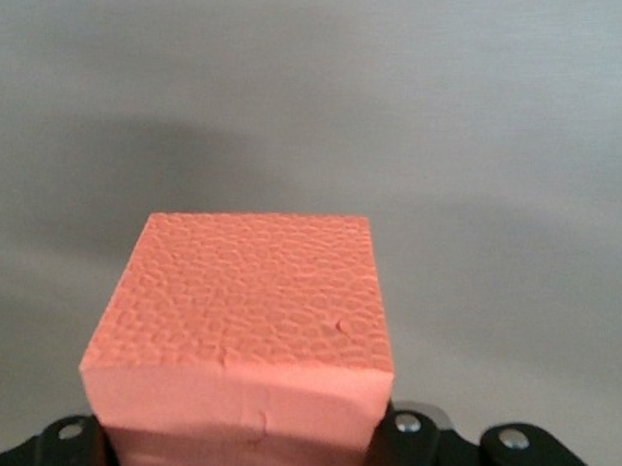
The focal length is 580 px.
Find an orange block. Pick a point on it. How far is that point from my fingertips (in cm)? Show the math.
Where the fingertips would meet: pixel (254, 370), depth ≈ 16.4 cm
Orange block: pixel (237, 366), depth ≈ 11.2 cm
Ahead = object depth - fingertip depth = 11.2 - 16.4 = -5.2 cm
Right of the fingertips ≈ 0.0 cm
Down from the fingertips ≈ -2.0 cm
Distance = √(ahead² + right² + down²) = √((-5.2)² + 0.0² + (-2.0)²) = 5.6 cm
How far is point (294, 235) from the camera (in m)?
0.151
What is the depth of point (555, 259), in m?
0.285
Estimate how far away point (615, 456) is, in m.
0.308
